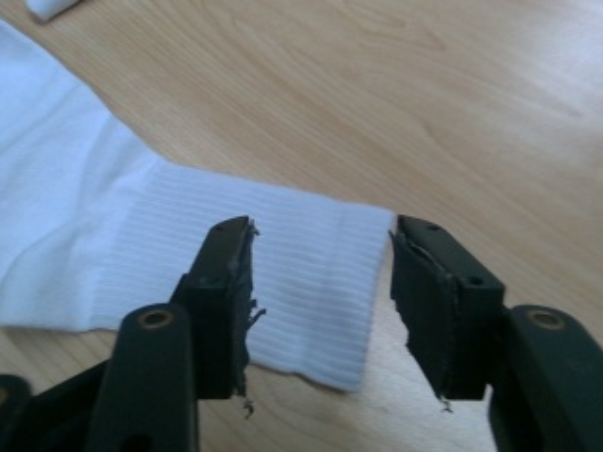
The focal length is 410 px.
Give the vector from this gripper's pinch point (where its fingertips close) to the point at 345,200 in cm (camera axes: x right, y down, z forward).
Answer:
(1.4, -1.7, 6.1)

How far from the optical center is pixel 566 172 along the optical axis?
0.602 ft

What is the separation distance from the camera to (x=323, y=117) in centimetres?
19.1

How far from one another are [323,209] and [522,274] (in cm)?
8.3

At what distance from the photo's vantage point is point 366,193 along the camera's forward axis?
176 millimetres

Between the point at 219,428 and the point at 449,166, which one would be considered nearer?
the point at 219,428

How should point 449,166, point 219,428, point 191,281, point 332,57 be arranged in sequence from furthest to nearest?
point 332,57 > point 449,166 > point 219,428 > point 191,281

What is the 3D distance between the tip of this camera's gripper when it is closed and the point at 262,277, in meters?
0.052

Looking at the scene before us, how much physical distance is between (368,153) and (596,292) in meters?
0.105

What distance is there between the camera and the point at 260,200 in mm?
173

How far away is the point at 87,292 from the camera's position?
154 millimetres

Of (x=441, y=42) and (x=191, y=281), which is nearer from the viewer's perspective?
(x=191, y=281)

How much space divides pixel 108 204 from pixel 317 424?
0.393 feet

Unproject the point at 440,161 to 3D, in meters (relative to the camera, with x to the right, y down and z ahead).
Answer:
(0.061, -0.029, 0.184)

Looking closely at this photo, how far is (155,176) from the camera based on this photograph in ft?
0.576

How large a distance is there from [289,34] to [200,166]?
8.9 centimetres

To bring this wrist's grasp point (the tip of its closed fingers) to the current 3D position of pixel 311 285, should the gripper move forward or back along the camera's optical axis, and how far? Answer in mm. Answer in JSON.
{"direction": "forward", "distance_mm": 46}

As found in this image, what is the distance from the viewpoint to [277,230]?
0.167 meters

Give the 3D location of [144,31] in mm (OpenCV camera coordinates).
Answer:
(-83, -102, 211)

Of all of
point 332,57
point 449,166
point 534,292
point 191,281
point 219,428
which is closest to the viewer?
point 191,281

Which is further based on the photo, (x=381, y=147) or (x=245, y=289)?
(x=381, y=147)

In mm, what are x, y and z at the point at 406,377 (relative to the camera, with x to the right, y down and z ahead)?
(37, 54, 147)

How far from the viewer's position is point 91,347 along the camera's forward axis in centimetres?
14.6

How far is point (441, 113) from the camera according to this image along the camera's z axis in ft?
0.637

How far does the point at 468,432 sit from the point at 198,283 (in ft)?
0.384

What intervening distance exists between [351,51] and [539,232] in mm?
123

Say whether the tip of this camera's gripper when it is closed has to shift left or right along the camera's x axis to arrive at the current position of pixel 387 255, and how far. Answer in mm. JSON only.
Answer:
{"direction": "right", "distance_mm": 29}
